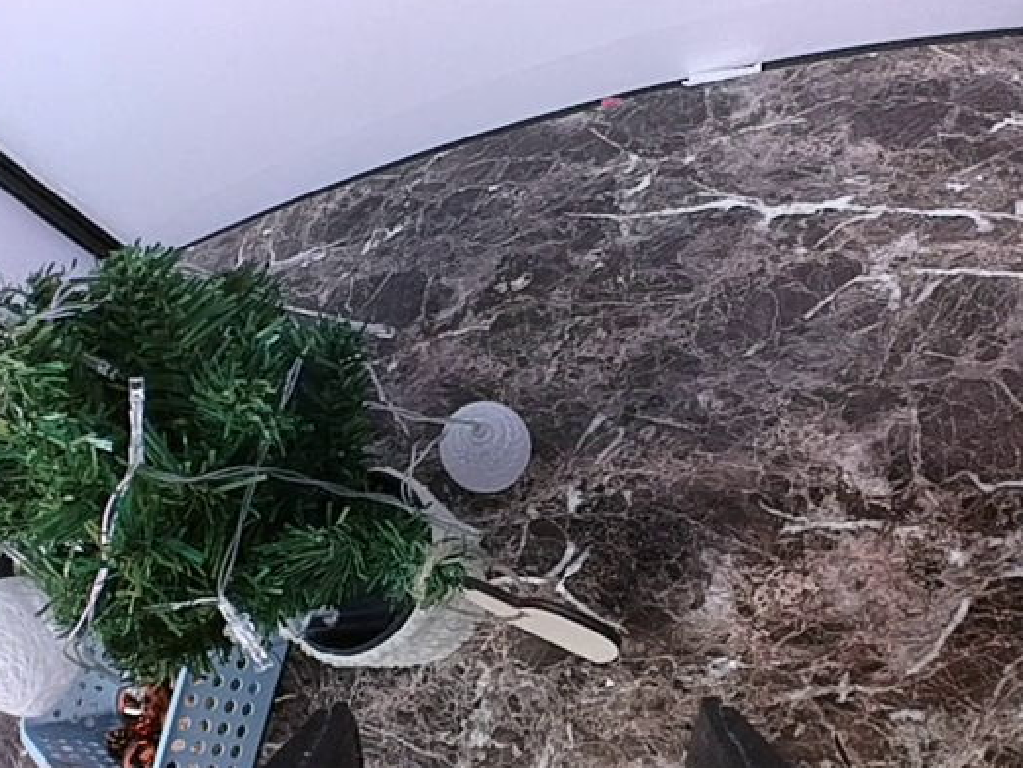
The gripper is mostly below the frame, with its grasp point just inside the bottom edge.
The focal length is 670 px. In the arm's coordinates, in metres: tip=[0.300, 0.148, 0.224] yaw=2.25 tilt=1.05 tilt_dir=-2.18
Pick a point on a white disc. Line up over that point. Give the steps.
White disc: at (485, 448)
Where the gripper would land: (744, 743)
Error right in the picture ≈ -0.110 m
Error up in the picture ≈ 0.155 m
Picture right, in the arm's axes = (cos(yaw), sin(yaw)) = (cos(2.25), sin(2.25)) = (-0.628, 0.778)
Picture up, in the arm's axes = (-sin(yaw), cos(yaw)) = (-0.778, -0.628)
Move = error right × picture right + error up × picture up = -0.110 × (-0.628, 0.778) + 0.155 × (-0.778, -0.628) = (-0.052, -0.183) m
Target = tip + move = (0.300, 0.148) + (-0.052, -0.183) = (0.248, -0.035) m
Distance to move = √((-0.052)² + (-0.183)²) = 0.190 m
Lined up to begin with (within 0.02 m)? 0.190 ≥ 0.02, so no
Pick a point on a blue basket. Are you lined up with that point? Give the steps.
Blue basket: at (218, 713)
Where the gripper would land: (744, 743)
Error right in the picture ≈ -0.289 m
Error up in the picture ≈ 0.013 m
Picture right, in the arm's axes = (cos(yaw), sin(yaw)) = (cos(2.25), sin(2.25)) = (-0.628, 0.778)
Picture up, in the arm's axes = (-sin(yaw), cos(yaw)) = (-0.778, -0.628)
Move = error right × picture right + error up × picture up = -0.289 × (-0.628, 0.778) + 0.013 × (-0.778, -0.628) = (0.171, -0.233) m
Target = tip + move = (0.300, 0.148) + (0.171, -0.233) = (0.471, -0.085) m
Distance to move = √(0.171² + (-0.233)²) = 0.289 m
Lined up (within 0.02 m)? 0.289 ≥ 0.02, so no
